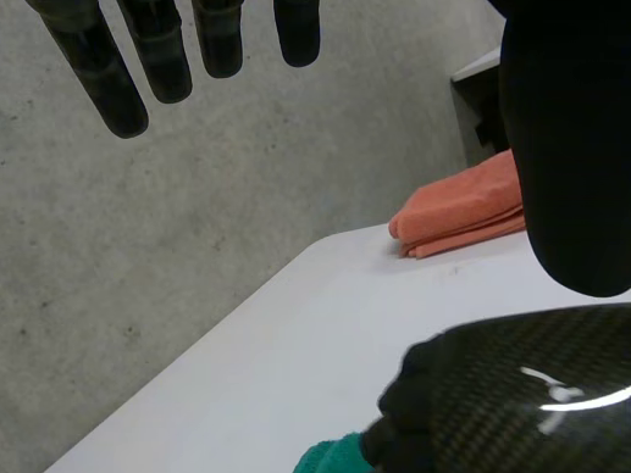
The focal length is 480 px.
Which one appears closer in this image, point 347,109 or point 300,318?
point 300,318

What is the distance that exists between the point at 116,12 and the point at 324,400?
64.6cm

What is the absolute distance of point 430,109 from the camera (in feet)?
4.989

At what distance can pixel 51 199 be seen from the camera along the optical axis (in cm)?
61.1

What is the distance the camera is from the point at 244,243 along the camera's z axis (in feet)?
2.781

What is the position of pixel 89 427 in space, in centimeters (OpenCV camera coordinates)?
(-28.7, 24.3, 60.3)

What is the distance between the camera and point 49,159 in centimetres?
61.7

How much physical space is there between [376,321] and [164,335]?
337 mm

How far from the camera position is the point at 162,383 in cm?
64.6

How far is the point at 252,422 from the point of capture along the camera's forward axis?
46.0cm

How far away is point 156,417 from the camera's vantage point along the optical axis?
0.557 m

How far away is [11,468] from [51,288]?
0.678ft

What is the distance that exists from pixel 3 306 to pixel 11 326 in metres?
0.025

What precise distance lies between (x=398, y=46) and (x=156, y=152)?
0.947 m

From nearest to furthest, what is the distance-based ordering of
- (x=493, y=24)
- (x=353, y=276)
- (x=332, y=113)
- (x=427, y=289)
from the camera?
(x=427, y=289) < (x=353, y=276) < (x=332, y=113) < (x=493, y=24)

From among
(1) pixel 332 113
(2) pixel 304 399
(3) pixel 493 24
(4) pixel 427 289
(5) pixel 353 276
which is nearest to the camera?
(2) pixel 304 399

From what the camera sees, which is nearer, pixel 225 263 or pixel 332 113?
pixel 225 263

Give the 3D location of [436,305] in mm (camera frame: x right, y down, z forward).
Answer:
(129, 74, 516)

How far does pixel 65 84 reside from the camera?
64.8 centimetres

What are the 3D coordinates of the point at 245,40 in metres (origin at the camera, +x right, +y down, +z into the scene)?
(-0.137, -0.385, 0.932)

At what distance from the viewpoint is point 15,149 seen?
0.587 m

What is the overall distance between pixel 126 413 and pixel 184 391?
8.8cm
